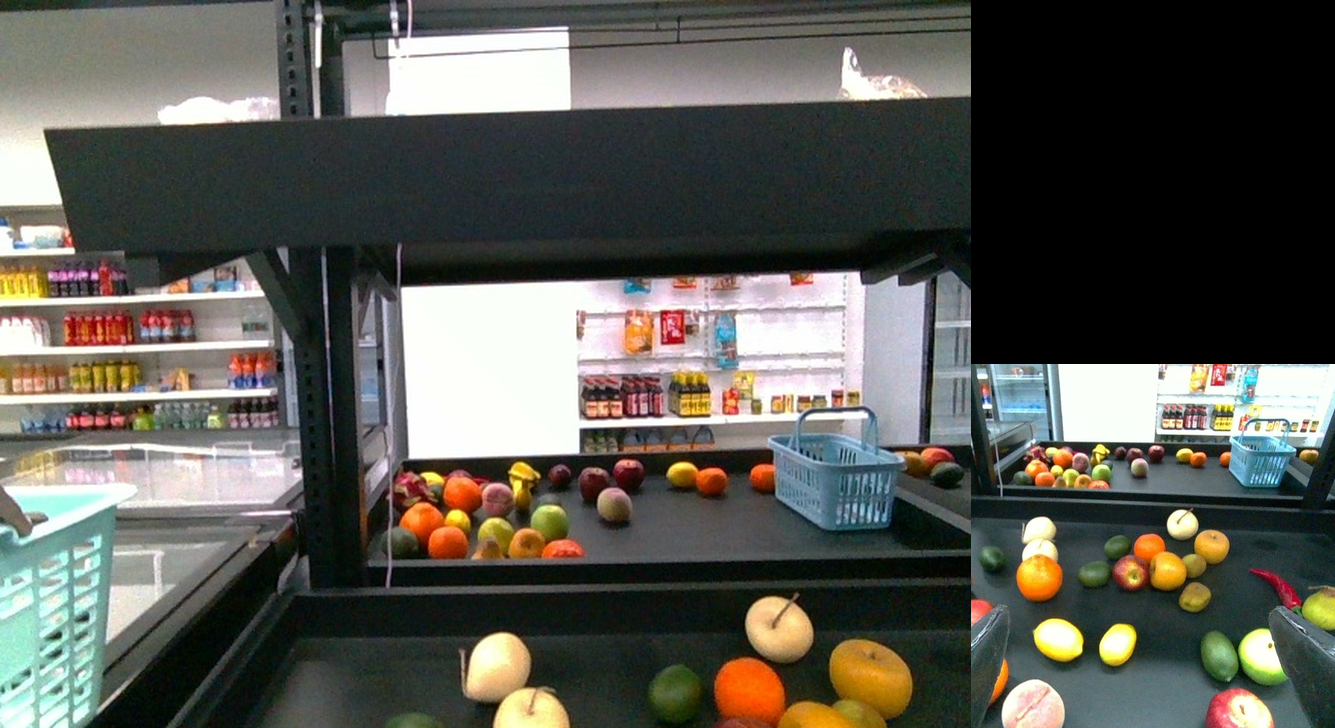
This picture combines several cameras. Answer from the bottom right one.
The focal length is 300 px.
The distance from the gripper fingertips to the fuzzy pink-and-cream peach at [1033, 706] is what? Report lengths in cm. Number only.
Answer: 35.2
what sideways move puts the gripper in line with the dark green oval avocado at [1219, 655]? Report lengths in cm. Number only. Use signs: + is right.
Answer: 16.3
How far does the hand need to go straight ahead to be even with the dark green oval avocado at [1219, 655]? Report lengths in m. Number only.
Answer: 0.260
